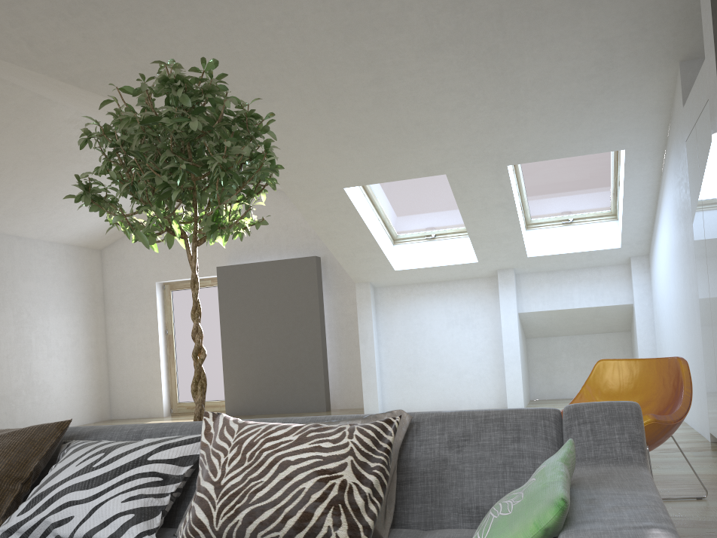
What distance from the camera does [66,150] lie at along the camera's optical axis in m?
8.33

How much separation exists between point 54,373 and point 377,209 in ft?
18.5

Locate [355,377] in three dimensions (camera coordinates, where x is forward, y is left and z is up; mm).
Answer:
(9706, 50, -1592)

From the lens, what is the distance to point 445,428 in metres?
1.82

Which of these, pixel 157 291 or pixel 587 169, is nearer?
pixel 587 169

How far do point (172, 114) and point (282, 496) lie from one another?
1409 mm

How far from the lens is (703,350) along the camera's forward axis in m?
4.77

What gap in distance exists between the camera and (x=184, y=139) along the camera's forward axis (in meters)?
2.55

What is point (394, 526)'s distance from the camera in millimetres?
1717

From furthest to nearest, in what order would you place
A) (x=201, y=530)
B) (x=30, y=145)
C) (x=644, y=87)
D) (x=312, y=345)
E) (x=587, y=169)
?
(x=312, y=345)
(x=30, y=145)
(x=587, y=169)
(x=644, y=87)
(x=201, y=530)

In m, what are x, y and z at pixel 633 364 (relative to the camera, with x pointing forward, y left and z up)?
(3.58, -1.52, -0.52)

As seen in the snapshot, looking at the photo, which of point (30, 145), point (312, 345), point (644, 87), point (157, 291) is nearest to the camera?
point (644, 87)

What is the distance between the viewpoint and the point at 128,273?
36.4 feet

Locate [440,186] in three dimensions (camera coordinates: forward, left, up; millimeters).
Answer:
(7353, -895, 895)

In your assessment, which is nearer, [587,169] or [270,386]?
[587,169]

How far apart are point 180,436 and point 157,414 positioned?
930 cm

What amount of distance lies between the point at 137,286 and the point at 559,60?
316 inches

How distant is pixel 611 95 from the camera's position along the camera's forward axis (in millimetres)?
5380

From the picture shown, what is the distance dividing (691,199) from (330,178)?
331 centimetres

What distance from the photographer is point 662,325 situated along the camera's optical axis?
6869mm

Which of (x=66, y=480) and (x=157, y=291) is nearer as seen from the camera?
(x=66, y=480)

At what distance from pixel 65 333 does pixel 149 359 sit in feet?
4.21

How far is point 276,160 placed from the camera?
6482mm
